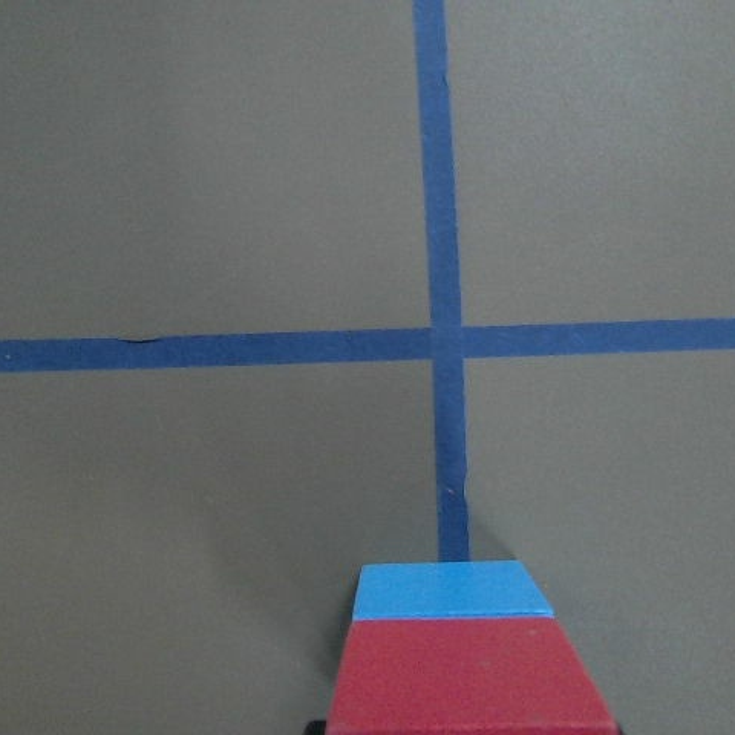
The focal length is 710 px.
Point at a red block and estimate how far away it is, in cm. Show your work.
Position in the image: (489, 674)
Opposite edges: (339, 676), (588, 676)
Apparent span = 588 - 339 = 249 px
Physical span ≈ 5.1 cm
Distance = focal length · physical span / apparent span = 710 · 5.1 / 249 = 14.5 cm
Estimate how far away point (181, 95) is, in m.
0.223
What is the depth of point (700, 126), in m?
0.227
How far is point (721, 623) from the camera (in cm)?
22.6
